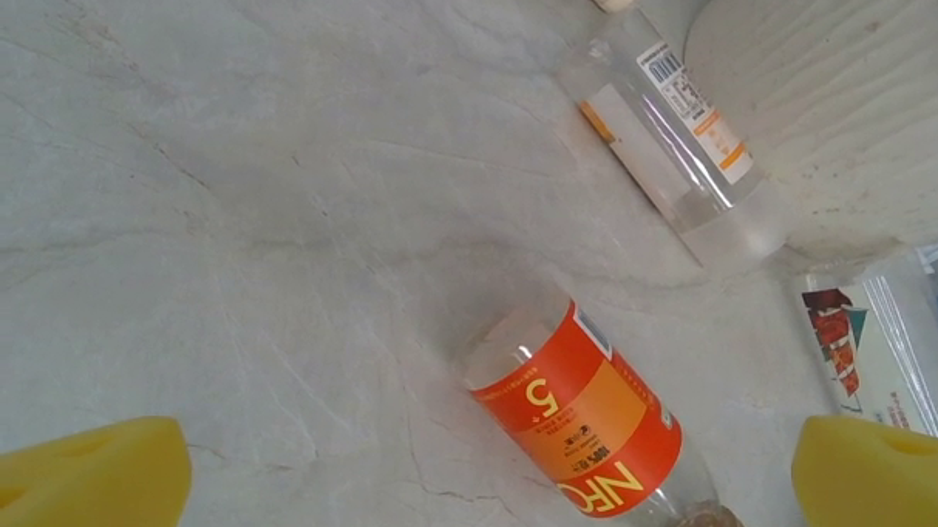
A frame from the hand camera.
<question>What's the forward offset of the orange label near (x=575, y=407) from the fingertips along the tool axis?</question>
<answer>4.3 inches or so.</answer>
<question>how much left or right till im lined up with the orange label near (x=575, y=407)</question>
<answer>Roughly 1.3 inches to the right.</answer>
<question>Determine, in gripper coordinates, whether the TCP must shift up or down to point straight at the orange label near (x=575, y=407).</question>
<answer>Move the gripper down.</answer>
